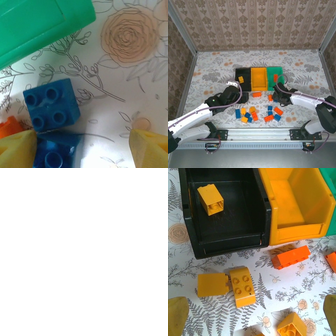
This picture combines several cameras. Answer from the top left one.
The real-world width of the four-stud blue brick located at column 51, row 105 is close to 3.5 centimeters.
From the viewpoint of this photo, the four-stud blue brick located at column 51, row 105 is 9.3 centimeters away.
